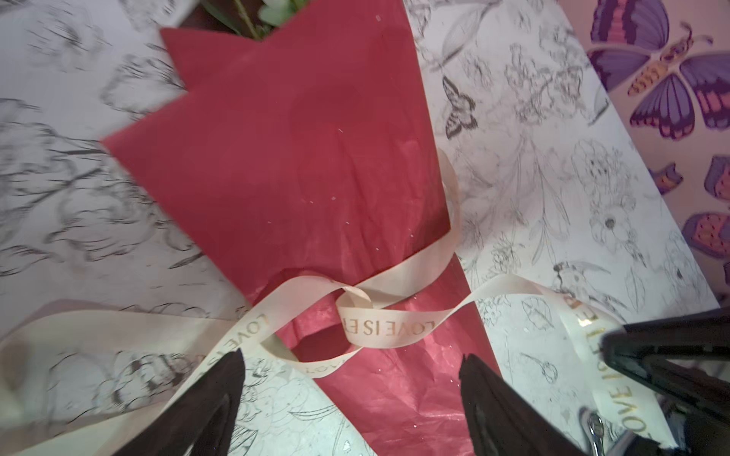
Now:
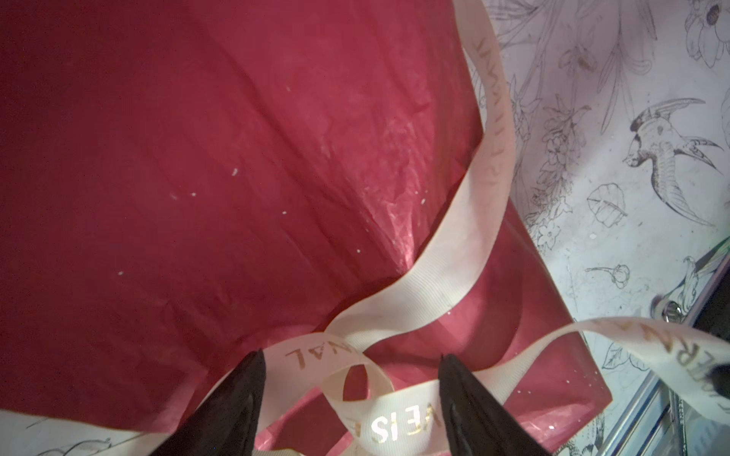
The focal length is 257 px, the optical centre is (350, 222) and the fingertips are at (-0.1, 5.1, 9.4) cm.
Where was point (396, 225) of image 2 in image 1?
[398, 242]
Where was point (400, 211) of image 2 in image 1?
[401, 236]
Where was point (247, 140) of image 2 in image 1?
[344, 187]
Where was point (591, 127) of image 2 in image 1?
[525, 258]
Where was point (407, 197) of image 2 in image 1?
[405, 230]
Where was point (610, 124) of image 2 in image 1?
[539, 261]
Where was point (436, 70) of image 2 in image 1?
[427, 186]
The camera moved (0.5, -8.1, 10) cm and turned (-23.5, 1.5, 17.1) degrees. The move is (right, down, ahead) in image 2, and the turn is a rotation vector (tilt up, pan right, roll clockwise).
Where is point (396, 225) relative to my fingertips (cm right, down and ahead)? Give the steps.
In image 1: (398, 242)
Lens distortion: small
Corrected for the turn = (398, 242) rotated by (23.5, -1.5, -17.1) degrees = (382, 120)
Disparity in y = 120 - 225 = -105 px
Pixels from centre = 120 - 222 = -102 px
Depth = (focal length * move down - pixels from centre * move ahead) / disparity = (257 * (-8.1) - (-102) * 10) / (-105) = (-2081.7 - (-1020)) / (-105) = -1061.7 / (-105) = 10.1 cm
Right of the camera = (x - centre x) * depth / focal length = (396 - 350) * 10.1 / 257 = 1.8 cm
Down from the camera = (y - centre y) * depth / focal length = (225 - 222) * 10.1 / 257 = 0.1 cm
From the fingertips = (right, down, depth) - fingertips = (1.8, 0.1, 10.1) - (-0.1, 5.1, 9.4) = (1.9, -5.0, 0.7) cm
Would closing now pinch that exact spot? no
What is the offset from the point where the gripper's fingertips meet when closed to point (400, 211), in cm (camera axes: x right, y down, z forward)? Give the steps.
In image 1: (401, 236)
Lens distortion: small
Corrected for the turn = (401, 236) rotated by (23.5, -1.5, -17.1) degrees = (383, 112)
Disparity in y = 112 - 211 = -99 px
Pixels from centre = 112 - 222 = -110 px
Depth = (focal length * move down - pixels from centre * move ahead) / disparity = (257 * (-8.1) - (-110) * 10) / (-99) = (-2081.7 - (-1100)) / (-99) = -981.7 / (-99) = 9.9 cm
Right of the camera = (x - centre x) * depth / focal length = (400 - 350) * 9.9 / 257 = 1.9 cm
Down from the camera = (y - centre y) * depth / focal length = (211 - 222) * 9.9 / 257 = -0.4 cm
From the fingertips = (right, down, depth) - fingertips = (1.9, -0.4, 9.9) - (-0.1, 5.1, 9.4) = (2.0, -5.5, 0.5) cm
Would closing now pinch that exact spot? no
